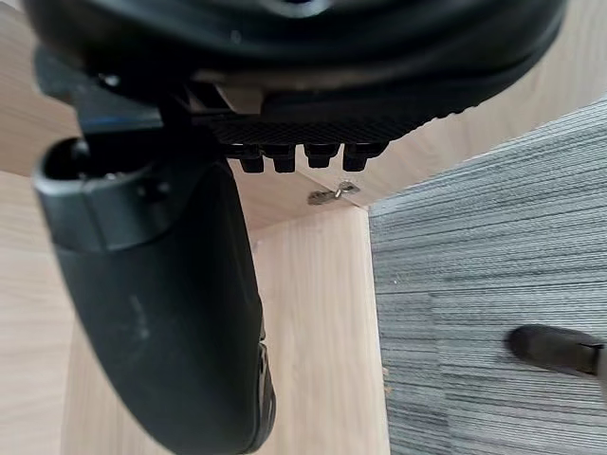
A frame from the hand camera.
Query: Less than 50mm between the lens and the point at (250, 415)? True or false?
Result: false
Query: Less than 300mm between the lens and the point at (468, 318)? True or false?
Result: false
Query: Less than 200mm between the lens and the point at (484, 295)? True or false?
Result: false
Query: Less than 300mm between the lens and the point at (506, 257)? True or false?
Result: false
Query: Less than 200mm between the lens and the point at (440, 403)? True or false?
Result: false
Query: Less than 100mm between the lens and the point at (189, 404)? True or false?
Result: true
